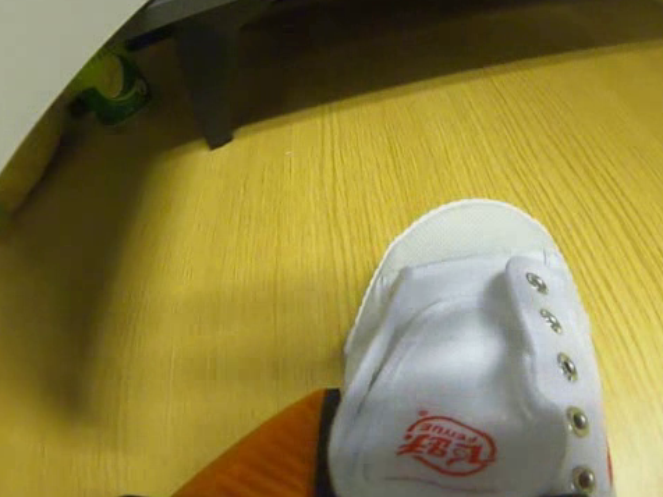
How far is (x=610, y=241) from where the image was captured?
17.8 centimetres

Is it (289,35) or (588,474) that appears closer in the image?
(588,474)

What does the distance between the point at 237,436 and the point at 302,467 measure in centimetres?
8.3

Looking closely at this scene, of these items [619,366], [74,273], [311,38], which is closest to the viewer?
[619,366]

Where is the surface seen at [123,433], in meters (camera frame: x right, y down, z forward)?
(-0.100, 0.105, 0.182)

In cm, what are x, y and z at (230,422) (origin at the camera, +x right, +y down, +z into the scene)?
(-4.3, 8.6, 17.6)

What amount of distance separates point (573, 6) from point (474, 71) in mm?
167

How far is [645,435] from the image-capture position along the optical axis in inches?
4.90

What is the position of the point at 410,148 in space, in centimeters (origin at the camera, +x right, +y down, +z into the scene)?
(4.5, -6.5, 24.7)

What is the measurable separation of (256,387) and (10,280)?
0.749 ft

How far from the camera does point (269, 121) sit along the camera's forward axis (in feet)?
0.978

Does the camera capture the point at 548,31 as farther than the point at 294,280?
Yes

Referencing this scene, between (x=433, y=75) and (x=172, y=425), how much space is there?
290 millimetres

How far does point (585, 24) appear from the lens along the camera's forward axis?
0.284 meters

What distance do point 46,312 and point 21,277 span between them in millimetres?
56

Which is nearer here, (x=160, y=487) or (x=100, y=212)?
(x=160, y=487)

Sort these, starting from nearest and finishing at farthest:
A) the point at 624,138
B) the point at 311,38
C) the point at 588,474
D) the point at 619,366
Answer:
the point at 588,474 → the point at 619,366 → the point at 624,138 → the point at 311,38

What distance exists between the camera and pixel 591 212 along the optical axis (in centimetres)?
18.9

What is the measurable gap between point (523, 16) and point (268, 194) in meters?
0.286

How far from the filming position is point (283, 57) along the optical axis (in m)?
0.355

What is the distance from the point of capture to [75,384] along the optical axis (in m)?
0.204

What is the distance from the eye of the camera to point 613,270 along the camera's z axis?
0.169m

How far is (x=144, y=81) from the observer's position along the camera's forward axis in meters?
0.353
